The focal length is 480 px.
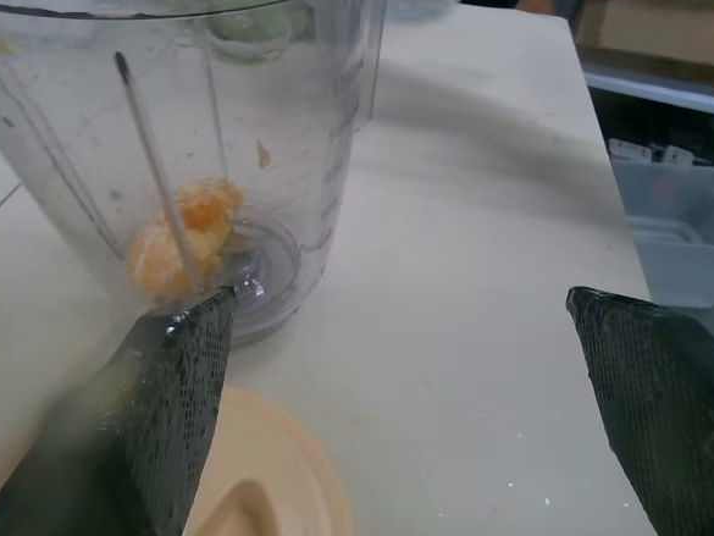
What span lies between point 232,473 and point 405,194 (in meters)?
0.202

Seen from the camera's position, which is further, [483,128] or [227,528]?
[483,128]

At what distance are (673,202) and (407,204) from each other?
3.131 feet

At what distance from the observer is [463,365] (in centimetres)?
23.2

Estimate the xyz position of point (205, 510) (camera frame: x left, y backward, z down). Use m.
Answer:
(0.052, -0.164, 0.084)

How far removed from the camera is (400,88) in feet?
1.327

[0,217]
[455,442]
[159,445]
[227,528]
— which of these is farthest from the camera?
[0,217]

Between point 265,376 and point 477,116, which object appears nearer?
point 265,376

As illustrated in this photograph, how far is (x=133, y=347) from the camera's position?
6.7 centimetres

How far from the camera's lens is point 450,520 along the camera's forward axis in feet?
0.608

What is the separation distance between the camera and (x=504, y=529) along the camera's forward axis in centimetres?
18.5

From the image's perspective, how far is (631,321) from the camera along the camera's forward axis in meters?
0.078

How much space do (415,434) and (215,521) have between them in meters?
0.088

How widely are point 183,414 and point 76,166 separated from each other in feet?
0.293

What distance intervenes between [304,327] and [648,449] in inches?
7.15

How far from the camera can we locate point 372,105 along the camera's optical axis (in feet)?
1.256

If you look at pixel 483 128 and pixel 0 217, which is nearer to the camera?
pixel 0 217

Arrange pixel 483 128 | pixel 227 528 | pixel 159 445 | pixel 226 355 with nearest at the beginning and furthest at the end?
pixel 159 445 < pixel 226 355 < pixel 227 528 < pixel 483 128

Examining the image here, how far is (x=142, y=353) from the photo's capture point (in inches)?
2.58

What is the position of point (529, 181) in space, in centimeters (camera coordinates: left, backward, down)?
(-12.1, -33.6, -6.1)

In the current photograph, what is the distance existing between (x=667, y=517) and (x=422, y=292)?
0.194 m

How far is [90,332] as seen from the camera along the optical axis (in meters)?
0.231

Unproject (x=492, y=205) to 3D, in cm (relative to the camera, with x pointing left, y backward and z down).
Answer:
(-8.9, -31.4, -4.1)
